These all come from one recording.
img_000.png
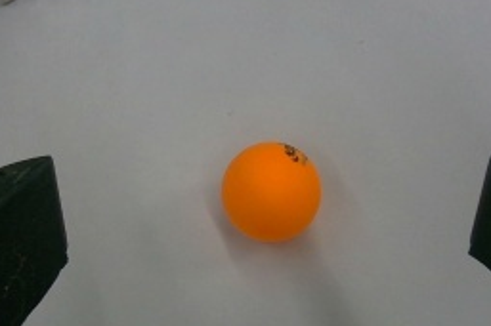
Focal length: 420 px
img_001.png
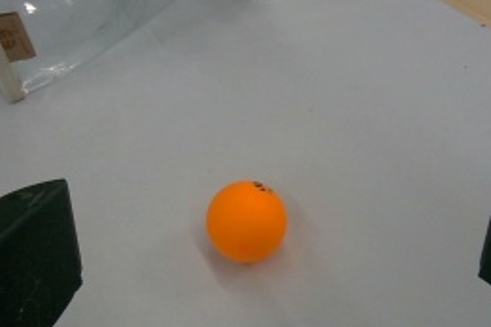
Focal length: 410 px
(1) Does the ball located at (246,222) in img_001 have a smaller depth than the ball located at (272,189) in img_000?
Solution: no
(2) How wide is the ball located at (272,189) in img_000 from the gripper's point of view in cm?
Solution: 3.9
